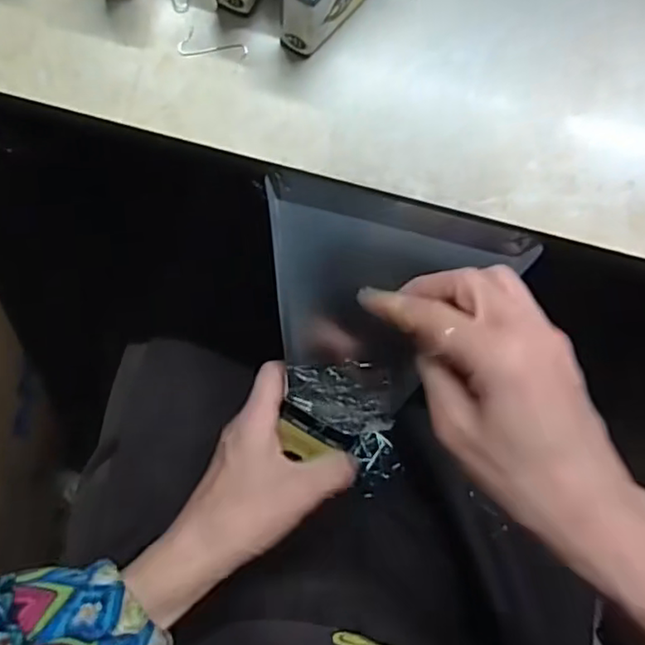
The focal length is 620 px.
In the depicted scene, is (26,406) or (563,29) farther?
(26,406)

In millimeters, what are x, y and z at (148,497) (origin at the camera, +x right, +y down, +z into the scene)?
(-126, 121, 457)

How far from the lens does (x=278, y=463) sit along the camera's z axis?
1.218 ft

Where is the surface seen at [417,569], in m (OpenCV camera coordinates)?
(0.066, 0.175, 0.497)

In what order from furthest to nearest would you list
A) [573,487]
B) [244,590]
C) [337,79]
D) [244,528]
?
1. [244,590]
2. [244,528]
3. [337,79]
4. [573,487]

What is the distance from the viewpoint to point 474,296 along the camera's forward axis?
0.30 m

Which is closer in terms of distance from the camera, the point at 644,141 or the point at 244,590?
the point at 644,141

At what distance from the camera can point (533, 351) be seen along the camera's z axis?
270mm

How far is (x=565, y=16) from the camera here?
0.33m

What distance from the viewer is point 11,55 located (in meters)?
0.29

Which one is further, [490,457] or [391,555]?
[391,555]

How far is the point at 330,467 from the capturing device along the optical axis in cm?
37.5

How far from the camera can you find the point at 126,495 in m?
0.46

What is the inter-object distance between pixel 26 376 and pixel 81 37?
0.40m

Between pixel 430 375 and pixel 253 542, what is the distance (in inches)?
5.45

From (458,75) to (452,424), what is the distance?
179mm

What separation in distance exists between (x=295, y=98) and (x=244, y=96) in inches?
1.06

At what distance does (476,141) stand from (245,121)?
0.12m

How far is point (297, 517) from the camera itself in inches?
14.24

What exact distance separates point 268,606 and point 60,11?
0.37m

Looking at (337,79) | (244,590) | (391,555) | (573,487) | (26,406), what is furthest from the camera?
(26,406)

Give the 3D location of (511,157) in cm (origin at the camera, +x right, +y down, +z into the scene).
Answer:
(9.8, -8.8, 32.0)

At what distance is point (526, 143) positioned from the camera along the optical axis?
0.32 m
